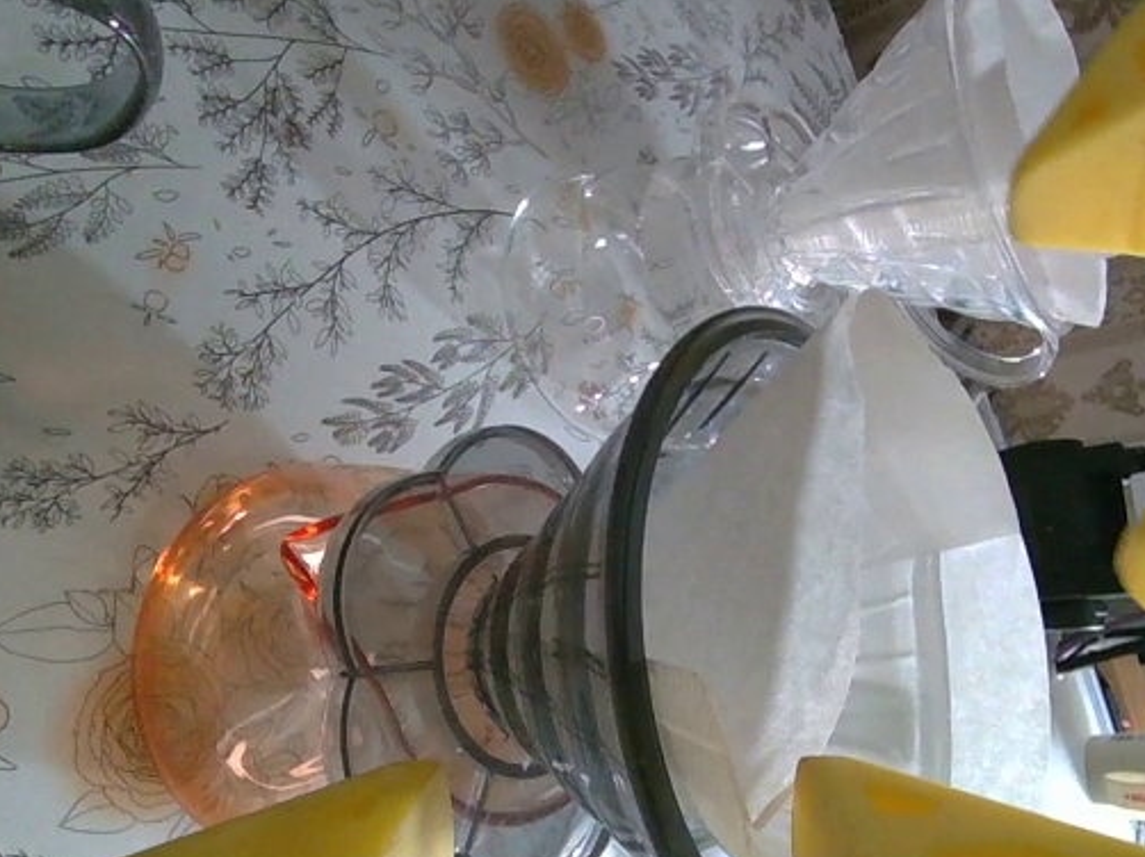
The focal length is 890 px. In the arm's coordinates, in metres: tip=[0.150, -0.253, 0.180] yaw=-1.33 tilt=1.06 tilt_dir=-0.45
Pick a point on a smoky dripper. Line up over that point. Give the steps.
Smoky dripper: pixel (575, 609)
Where the gripper would land: (72, 767)
Error right in the image: about 0.009 m
Error up in the image: about 0.023 m
Image right, in the arm's axes = (cos(yaw), sin(yaw)) = (cos(-1.33), sin(-1.33)) = (0.238, -0.971)
Image up, in the arm's axes = (-sin(yaw), cos(yaw)) = (0.971, 0.238)
Move = error right * image right + error up * image up = 0.009 * (0.238, -0.971) + 0.023 * (0.971, 0.238) = (0.024, -0.003) m
New position = tip + move = (0.150, -0.253) + (0.024, -0.003) = (0.174, -0.256) m
Distance to move = sqrt(0.024^2 + (-0.003)^2) = 0.024 m
Lined up to begin with (within 0.02 m)? 0.024 >= 0.02, so no
